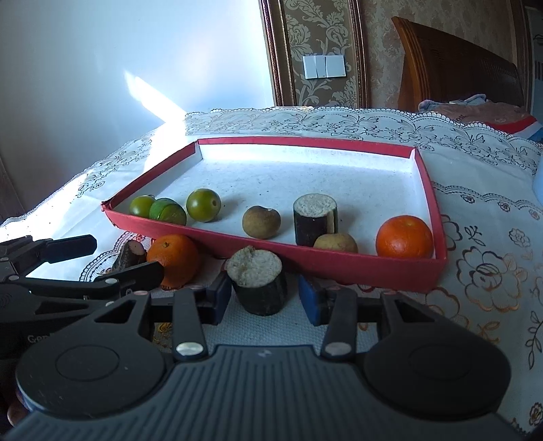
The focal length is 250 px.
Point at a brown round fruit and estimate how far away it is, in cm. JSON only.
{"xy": [261, 222], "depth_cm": 20.0}
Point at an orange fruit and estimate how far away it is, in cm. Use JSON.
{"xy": [404, 236], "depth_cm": 15.2}
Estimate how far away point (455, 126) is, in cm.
39.9
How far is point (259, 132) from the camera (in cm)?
47.0
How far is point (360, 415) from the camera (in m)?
0.03
